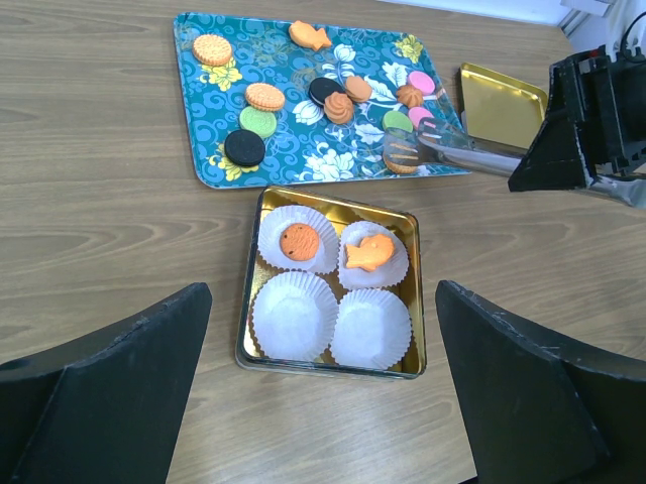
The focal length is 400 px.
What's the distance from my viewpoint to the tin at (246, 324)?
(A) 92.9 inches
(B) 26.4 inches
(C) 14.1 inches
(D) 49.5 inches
C
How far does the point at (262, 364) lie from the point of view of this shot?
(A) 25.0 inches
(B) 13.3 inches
B
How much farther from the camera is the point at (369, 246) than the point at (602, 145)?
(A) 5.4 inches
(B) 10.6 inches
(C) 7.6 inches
A
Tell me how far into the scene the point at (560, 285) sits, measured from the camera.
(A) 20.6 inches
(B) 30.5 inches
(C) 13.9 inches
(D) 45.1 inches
A
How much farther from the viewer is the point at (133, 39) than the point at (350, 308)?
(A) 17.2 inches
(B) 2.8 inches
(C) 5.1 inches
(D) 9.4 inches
B
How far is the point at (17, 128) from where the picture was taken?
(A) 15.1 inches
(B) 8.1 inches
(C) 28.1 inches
A
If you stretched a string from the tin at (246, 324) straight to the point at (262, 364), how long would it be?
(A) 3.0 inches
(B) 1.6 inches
B
